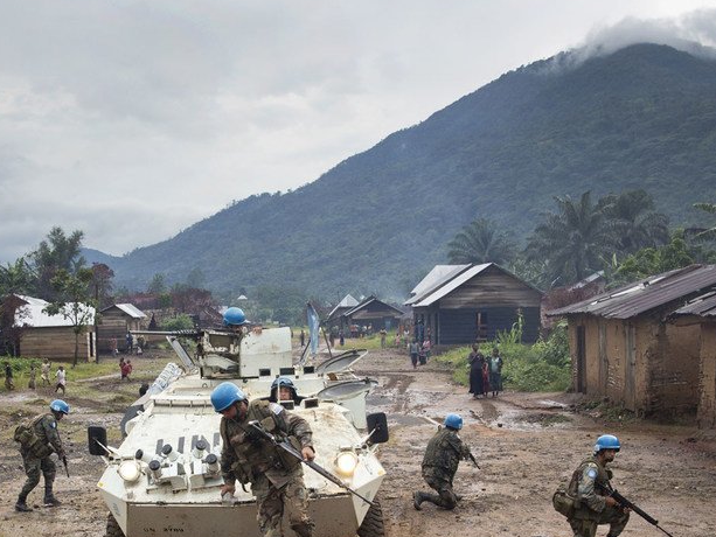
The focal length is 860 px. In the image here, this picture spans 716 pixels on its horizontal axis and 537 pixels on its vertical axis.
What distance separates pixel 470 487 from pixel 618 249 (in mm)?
49287

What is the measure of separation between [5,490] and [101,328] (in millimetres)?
38534

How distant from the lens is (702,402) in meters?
16.7

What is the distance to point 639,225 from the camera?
57670 mm

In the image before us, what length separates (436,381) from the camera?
30326 mm

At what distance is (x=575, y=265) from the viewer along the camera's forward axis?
6037cm

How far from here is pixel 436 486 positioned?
10490mm

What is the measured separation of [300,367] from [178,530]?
3621 mm

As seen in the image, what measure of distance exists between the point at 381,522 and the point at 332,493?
76cm

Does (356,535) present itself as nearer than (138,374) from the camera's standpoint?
Yes

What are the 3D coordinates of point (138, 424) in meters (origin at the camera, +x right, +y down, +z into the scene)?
(-2.06, 1.47, 7.86)

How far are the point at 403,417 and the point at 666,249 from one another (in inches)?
678

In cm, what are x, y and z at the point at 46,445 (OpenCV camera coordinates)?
(-393, 224, 1039)

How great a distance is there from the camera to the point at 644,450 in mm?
15054

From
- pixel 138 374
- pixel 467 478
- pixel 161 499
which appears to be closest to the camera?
pixel 161 499

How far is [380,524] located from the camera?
674cm

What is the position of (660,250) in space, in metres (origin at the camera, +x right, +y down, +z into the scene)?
(11.28, -0.67, 34.34)

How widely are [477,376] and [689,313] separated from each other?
9498 millimetres

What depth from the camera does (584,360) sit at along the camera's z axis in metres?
23.2

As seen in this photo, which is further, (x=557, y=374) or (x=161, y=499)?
(x=557, y=374)

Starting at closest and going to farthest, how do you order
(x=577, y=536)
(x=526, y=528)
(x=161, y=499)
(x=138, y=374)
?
(x=161, y=499), (x=577, y=536), (x=526, y=528), (x=138, y=374)

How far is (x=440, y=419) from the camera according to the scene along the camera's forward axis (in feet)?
65.5

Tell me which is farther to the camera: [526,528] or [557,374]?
[557,374]
